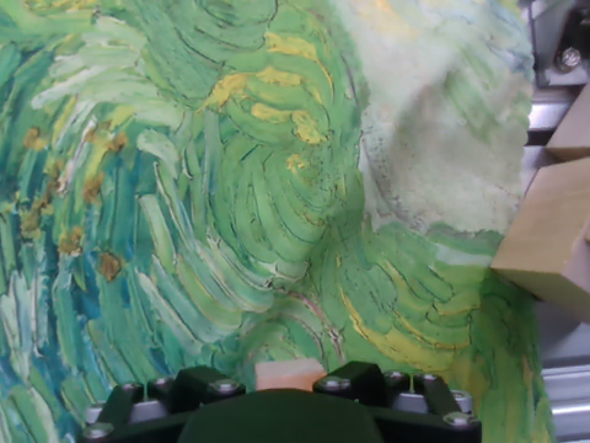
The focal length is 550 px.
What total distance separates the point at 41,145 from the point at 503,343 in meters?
0.253

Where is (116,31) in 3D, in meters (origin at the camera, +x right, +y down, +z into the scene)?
(-0.089, -0.094, 0.274)

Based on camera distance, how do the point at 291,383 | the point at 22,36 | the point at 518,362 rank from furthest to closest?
the point at 518,362 > the point at 22,36 > the point at 291,383

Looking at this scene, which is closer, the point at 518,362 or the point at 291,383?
the point at 291,383

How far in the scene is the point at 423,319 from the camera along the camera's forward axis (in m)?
0.286

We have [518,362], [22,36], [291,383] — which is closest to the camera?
[291,383]

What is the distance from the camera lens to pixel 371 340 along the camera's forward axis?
28.3 centimetres

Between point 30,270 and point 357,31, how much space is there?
20.1 cm

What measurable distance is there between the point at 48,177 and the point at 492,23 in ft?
0.791

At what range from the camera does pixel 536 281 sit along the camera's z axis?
265 millimetres

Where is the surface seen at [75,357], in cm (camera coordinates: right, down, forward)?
(-10.4, 6.4, 26.4)

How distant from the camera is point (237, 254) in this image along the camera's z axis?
0.273 meters

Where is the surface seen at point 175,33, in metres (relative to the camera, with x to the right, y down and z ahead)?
(-0.060, -0.094, 0.277)

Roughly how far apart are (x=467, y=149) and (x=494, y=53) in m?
0.054

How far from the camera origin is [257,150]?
27.9 centimetres

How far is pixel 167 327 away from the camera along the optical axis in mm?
269

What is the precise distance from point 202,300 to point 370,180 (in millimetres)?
104

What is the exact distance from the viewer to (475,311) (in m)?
0.290

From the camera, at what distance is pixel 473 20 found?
0.297 metres

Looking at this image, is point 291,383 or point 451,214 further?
point 451,214

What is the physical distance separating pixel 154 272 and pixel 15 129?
0.312 feet

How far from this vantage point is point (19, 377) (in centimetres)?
26.1
